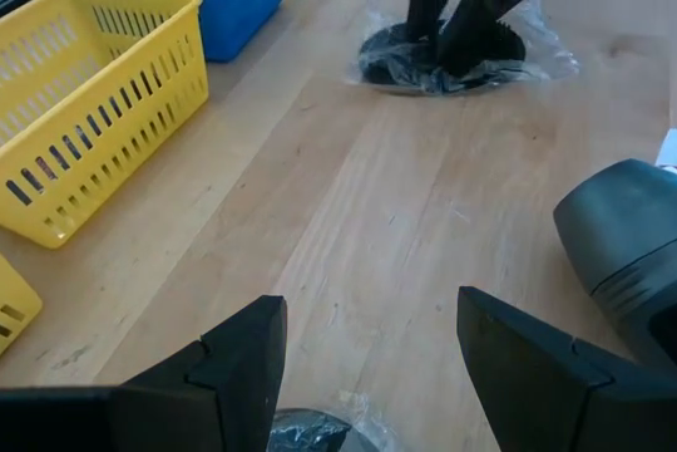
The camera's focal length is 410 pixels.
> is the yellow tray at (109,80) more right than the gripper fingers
No
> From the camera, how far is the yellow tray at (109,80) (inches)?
6.9
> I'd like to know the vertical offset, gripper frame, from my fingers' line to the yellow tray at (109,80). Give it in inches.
up 2.2
